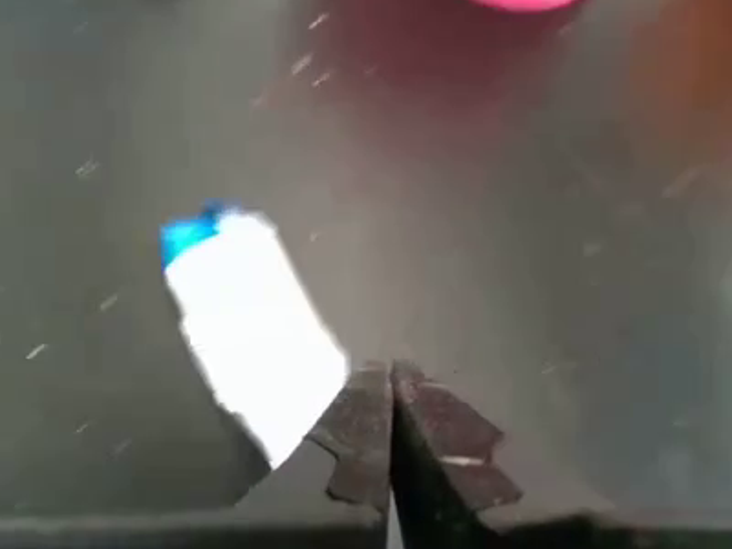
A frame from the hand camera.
What is the distance between the camera and the spot at pixel 465,77?
Options: 35.1 centimeters | 22.2 centimeters
22.2 centimeters
Answer this for the image: the spot at pixel 377,0 closer to the camera than the blue-and-white candy located at 249,335?
Options: No | Yes
No
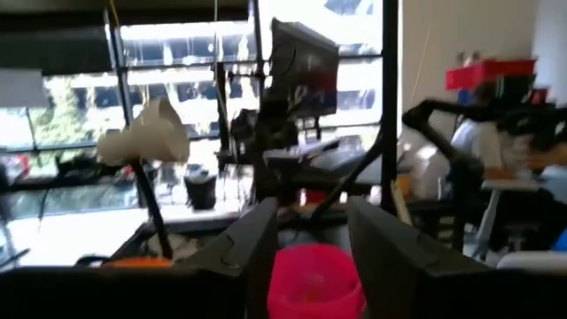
What is the distance between the camera and the spot at pixel 347,82?
Options: 628.8 centimeters | 327.3 centimeters
327.3 centimeters
Answer this for the image: the spot at pixel 280,30 closer to the camera than the spot at pixel 10,105?
Options: No | Yes
Yes
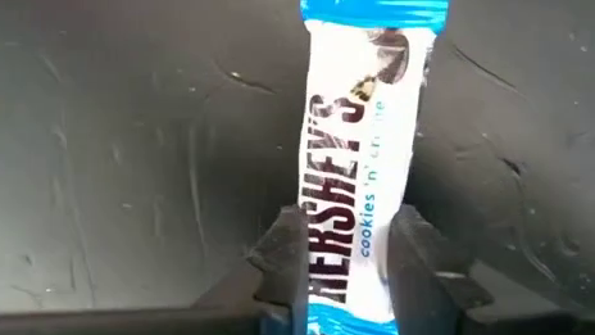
What is the distance between the camera and the blue-and-white candy bar located at 363,121?
Options: 9.2 centimeters | 5.8 centimeters
9.2 centimeters
Answer this for the image: the spot at pixel 296,299 closer to the camera than the spot at pixel 48,140?
Options: Yes | No
Yes
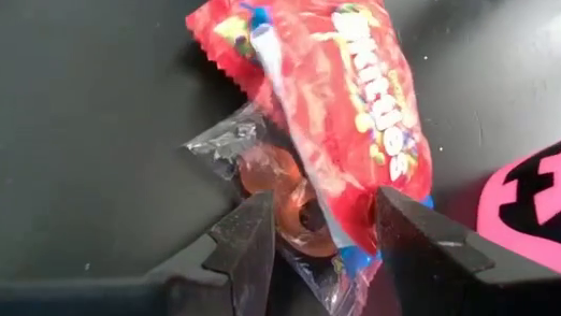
What is the distance between the camera and the red pack located at 344,97?
Options: 10.8 centimeters | 6.4 centimeters
10.8 centimeters
Answer this for the image: the spot at pixel 262,32 closer to the camera than the spot at pixel 177,51?
Options: No | Yes
Yes
